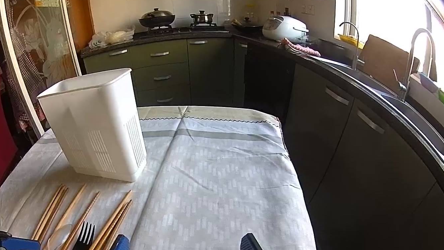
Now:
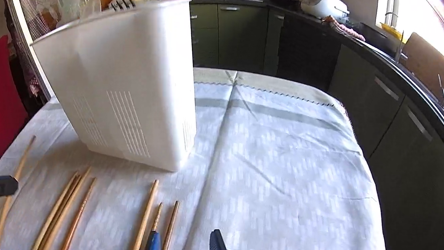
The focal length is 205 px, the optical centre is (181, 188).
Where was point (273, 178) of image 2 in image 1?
[200, 180]
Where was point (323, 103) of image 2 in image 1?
[257, 121]
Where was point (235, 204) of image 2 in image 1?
[170, 198]
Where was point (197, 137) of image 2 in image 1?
[149, 158]
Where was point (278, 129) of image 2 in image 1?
[211, 146]
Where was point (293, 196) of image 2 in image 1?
[215, 190]
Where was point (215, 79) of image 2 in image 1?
[169, 115]
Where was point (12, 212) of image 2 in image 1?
[19, 217]
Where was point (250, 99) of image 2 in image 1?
[192, 128]
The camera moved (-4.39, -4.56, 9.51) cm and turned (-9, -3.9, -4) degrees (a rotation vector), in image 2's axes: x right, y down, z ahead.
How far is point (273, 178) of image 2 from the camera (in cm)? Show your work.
Match in image 1: (200, 180)
Lens distortion: too large to triangulate
Depth by eye ≈ 19.5 cm
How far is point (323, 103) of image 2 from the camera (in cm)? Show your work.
Match in image 1: (257, 121)
Lens distortion: too large to triangulate
Depth by eye ≈ 26.9 cm
